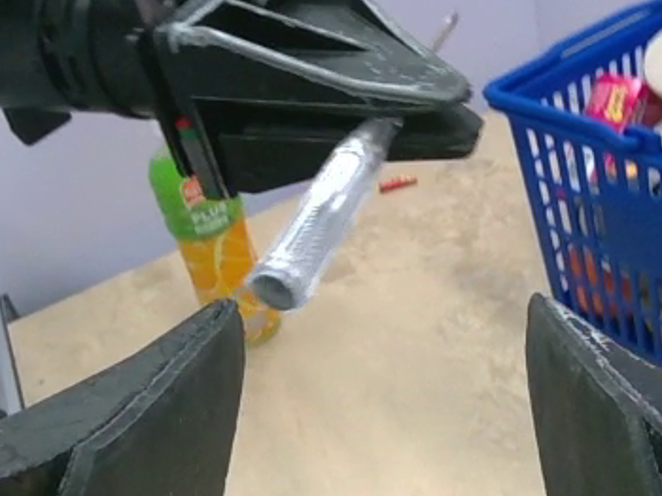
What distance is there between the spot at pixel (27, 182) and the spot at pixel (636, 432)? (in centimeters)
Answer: About 77.8 cm apart.
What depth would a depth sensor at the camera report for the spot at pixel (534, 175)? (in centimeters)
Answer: I'd estimate 52.8 cm.
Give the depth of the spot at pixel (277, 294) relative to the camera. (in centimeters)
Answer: I'd estimate 15.2 cm.
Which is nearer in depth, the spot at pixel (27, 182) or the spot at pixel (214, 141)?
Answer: Should be the spot at pixel (214, 141).
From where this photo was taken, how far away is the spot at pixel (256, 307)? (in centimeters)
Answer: Approximately 65.3 cm.
